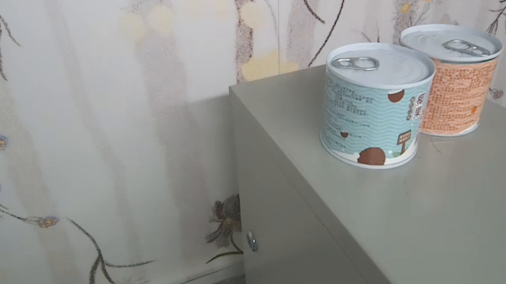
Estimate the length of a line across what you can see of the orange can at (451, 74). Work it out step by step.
Physical span ≈ 9.0 cm
Opposite edges: (451, 25), (451, 136)
Apparent span = 136 - 25 = 111 px
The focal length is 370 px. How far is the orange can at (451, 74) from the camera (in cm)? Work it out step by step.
Depth = focal length · physical span / apparent span = 370 · 9.0 / 111 = 30.0 cm
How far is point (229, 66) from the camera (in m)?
0.512
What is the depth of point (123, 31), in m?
0.441
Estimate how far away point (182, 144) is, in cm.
53.7
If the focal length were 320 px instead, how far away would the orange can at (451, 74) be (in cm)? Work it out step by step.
Depth = focal length · physical span / apparent span = 320 · 9.0 / 111 = 25.9 cm
